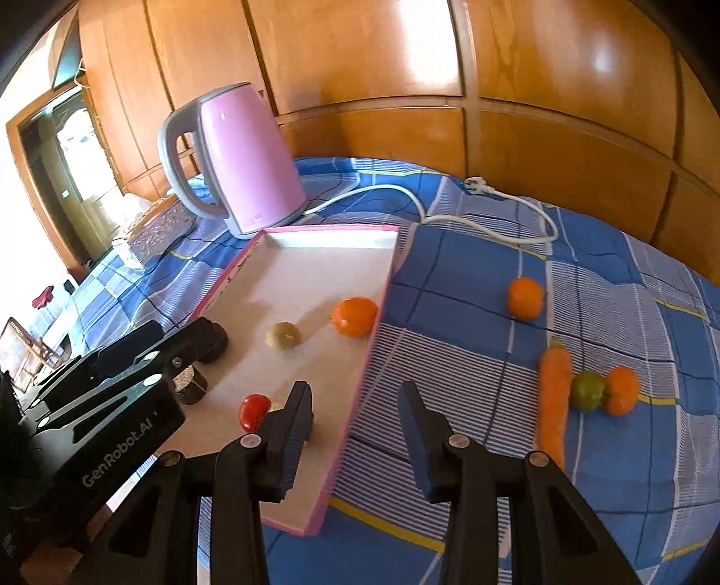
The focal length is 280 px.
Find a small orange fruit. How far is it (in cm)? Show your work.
Pixel: (353, 315)
Edge pixels: (334, 309), (374, 322)
Span in the image = √((374 − 334)² + (322 − 309)²) = 42 px
Real span ≈ 3.4 cm
Depth = focal length × real span / span in the image = 280 × 3.4 / 42 = 22.7 cm
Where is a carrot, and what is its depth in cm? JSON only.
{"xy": [556, 362], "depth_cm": 16.3}
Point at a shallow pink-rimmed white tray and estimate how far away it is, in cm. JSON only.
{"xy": [291, 275], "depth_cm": 30.9}
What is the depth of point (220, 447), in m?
0.18
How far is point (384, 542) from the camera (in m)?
0.13
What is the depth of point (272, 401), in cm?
20.5
